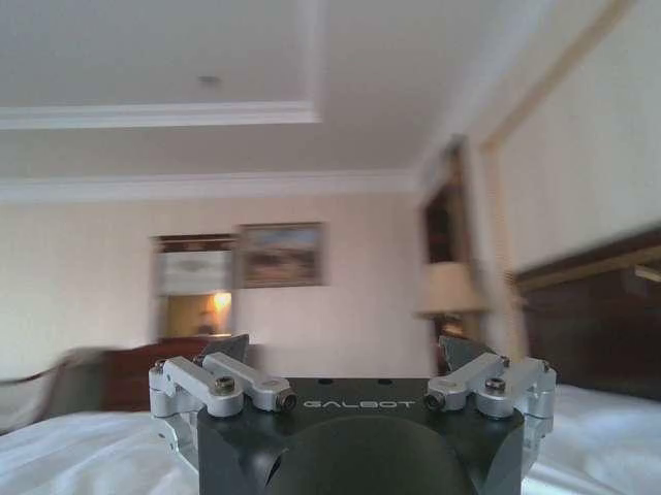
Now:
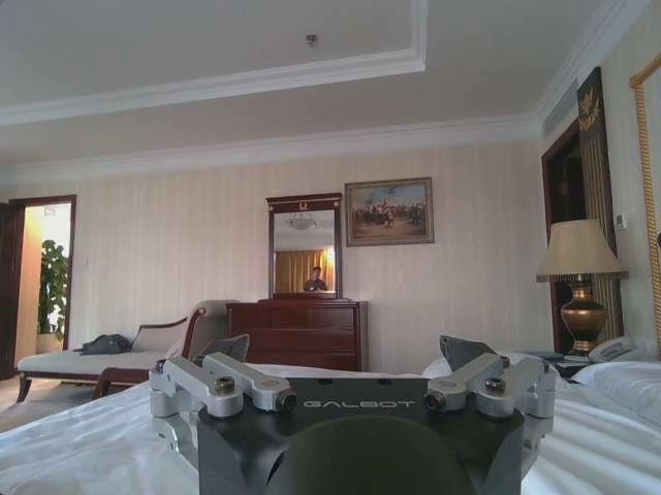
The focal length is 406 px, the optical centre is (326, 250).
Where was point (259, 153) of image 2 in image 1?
[148, 189]
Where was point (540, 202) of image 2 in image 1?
[418, 248]
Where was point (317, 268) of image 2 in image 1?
[204, 313]
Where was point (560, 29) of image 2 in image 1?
[428, 100]
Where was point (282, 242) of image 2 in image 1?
[170, 285]
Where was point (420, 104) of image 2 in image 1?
[312, 153]
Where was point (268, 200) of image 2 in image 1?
[158, 239]
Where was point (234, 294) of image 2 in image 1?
[110, 341]
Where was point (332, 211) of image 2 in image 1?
[226, 252]
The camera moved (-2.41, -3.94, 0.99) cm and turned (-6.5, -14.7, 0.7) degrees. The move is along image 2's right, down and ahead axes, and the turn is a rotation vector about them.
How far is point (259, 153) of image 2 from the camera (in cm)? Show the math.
In image 1: (148, 189)
Lens distortion: small
Without the rotation = (148, 189) rotated by (6.5, 14.7, -0.7) degrees = (258, 149)
Disparity in y = 149 - 153 = -4 px, too small to triangulate
Depth ≈ 389.4 cm
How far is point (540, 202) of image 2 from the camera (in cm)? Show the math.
In image 1: (418, 248)
Lens distortion: small
Without the rotation = (418, 248) rotated by (6.5, 14.7, -0.7) degrees = (538, 197)
Disparity in y = 197 - 202 = -5 px, too small to triangulate
Depth ≈ 330.0 cm
